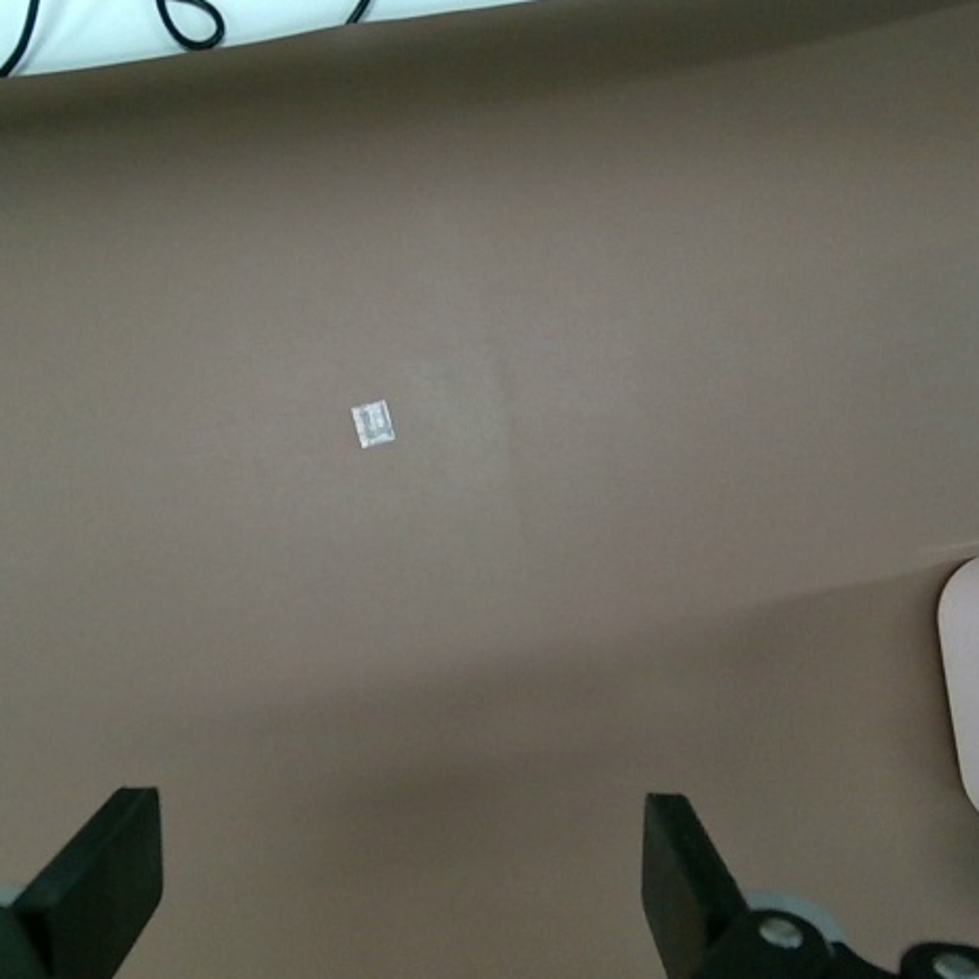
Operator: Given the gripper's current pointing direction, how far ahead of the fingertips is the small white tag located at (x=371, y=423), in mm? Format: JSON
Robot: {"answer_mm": 407}
